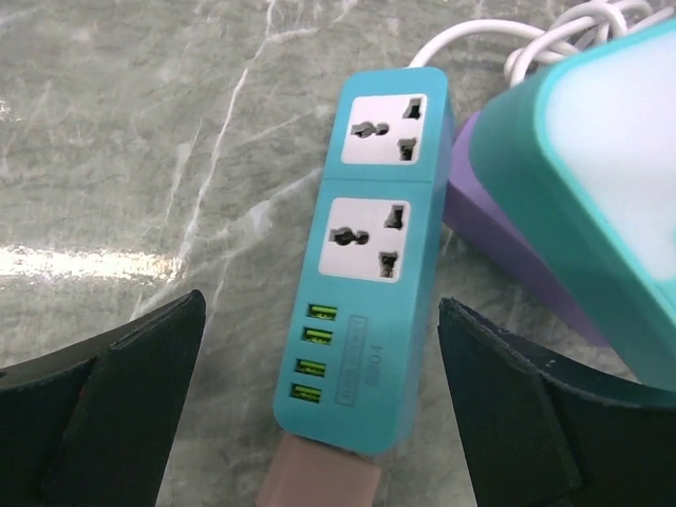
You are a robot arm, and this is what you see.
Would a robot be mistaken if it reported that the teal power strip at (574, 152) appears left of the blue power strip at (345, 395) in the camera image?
yes
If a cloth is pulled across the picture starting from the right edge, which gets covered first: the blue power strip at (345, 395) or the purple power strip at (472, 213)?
the purple power strip
